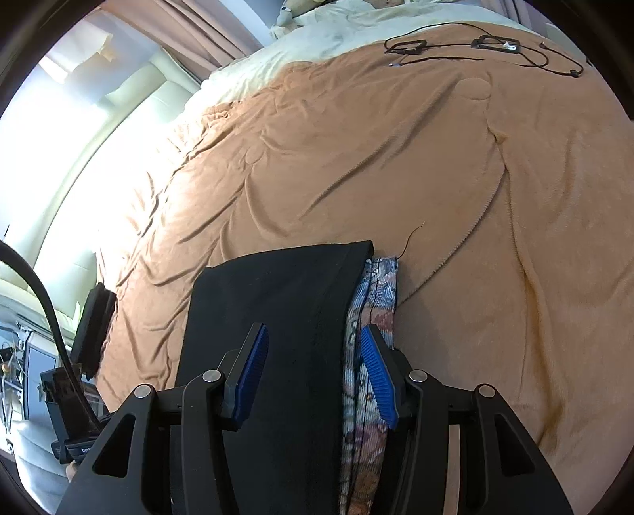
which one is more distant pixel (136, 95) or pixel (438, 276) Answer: pixel (136, 95)
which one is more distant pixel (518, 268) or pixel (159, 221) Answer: pixel (159, 221)
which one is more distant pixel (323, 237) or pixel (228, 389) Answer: pixel (323, 237)
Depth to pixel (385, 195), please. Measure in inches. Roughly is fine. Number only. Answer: 9
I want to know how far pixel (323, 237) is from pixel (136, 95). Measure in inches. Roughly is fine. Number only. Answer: 66
